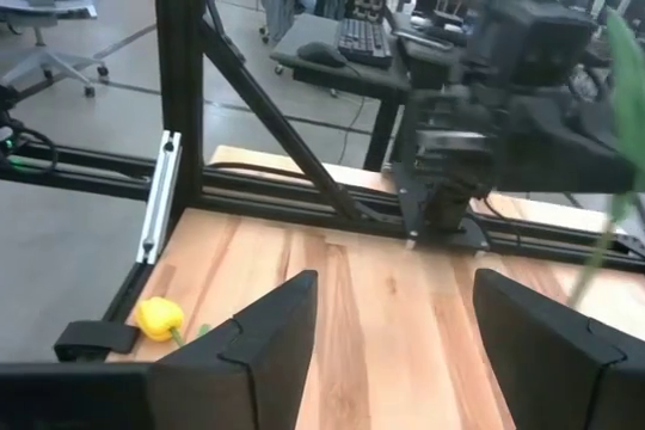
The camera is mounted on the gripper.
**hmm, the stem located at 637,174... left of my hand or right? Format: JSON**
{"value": "right"}

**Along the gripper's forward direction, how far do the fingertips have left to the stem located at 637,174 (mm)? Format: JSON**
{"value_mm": 84}

